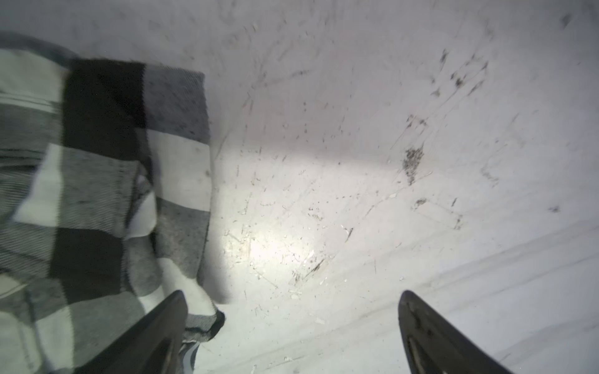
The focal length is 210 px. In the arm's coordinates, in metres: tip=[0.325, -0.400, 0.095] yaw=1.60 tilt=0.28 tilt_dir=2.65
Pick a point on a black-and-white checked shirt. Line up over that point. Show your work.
Black-and-white checked shirt: at (81, 178)
Where the gripper would land: (280, 232)
Offset right in the picture: about -0.098 m
Offset up in the picture: about 0.052 m
Picture right, in the arm's axes = (cos(yaw), sin(yaw)) = (cos(1.60), sin(1.60)) = (-0.029, 1.000)
Picture up, in the arm's axes = (-sin(yaw), cos(yaw)) = (-1.000, -0.029)
Move = offset right * picture right + offset up * picture up = -0.098 * (-0.029, 1.000) + 0.052 * (-1.000, -0.029) = (-0.049, -0.100) m
New position = tip + move = (0.325, -0.400) + (-0.049, -0.100) = (0.276, -0.500) m
Length of the move = sqrt((-0.049)^2 + (-0.100)^2) = 0.111 m
Already lined up (within 0.02 m)? 0.111 >= 0.02, so no
